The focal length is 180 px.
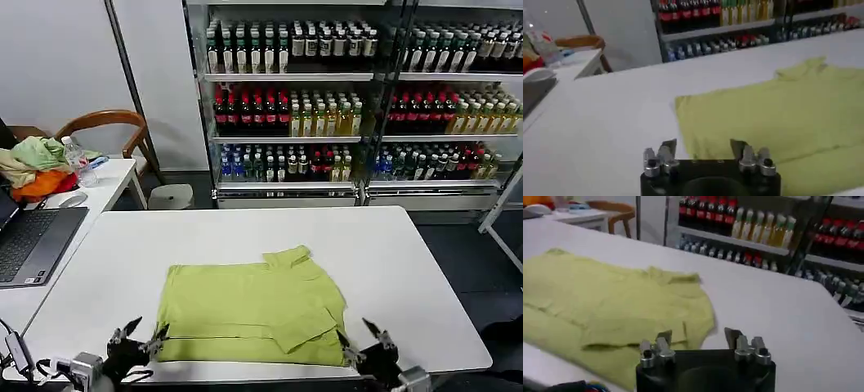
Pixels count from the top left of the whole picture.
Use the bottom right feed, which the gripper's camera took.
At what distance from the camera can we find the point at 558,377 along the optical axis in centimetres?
22.4

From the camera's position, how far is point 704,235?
4.403 ft

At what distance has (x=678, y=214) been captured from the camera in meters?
1.416

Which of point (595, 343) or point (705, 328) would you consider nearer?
point (595, 343)

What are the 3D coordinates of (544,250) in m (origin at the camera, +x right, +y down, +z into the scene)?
(-0.462, -0.143, 0.534)

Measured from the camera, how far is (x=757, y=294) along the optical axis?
0.487 m

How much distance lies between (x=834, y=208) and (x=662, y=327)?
1.662 meters

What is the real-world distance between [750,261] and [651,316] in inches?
47.23

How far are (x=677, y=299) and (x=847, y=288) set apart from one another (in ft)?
4.746

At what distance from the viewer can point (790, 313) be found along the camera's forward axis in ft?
1.416

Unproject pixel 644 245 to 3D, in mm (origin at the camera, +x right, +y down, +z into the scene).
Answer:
(-199, -203, 691)

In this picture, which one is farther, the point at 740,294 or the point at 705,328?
the point at 740,294

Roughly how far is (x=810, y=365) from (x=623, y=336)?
32.4cm

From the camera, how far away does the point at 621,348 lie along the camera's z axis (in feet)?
0.902

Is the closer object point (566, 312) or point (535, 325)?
point (535, 325)

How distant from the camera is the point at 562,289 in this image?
37.9 centimetres

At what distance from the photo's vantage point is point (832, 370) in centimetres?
29.8
